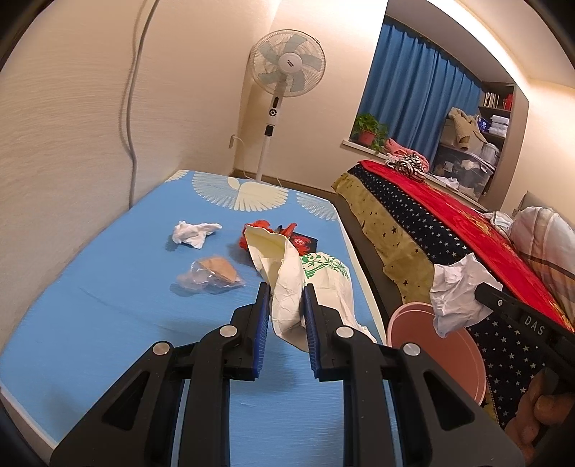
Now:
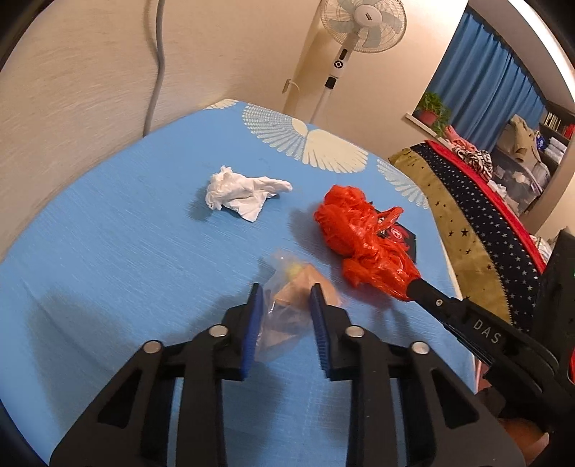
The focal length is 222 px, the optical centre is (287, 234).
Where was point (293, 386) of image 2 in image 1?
[219, 317]
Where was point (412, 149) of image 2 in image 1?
[349, 173]
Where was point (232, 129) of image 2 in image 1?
[185, 195]
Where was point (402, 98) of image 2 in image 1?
[338, 129]
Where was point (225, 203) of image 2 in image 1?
[183, 240]
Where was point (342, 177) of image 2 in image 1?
[263, 213]
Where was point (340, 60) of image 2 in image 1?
[274, 108]
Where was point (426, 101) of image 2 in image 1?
[360, 123]
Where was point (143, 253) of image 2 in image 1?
[144, 267]
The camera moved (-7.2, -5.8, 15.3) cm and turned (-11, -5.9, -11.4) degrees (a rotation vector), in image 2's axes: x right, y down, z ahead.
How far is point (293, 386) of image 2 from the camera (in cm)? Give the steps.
Same point in image 1: (219, 317)
Lens distortion: too large to triangulate
Depth by eye ≈ 11.2 cm
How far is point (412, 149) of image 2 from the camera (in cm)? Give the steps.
Same point in image 1: (349, 173)
Lens distortion: too large to triangulate
Depth by eye ≈ 95.6 cm
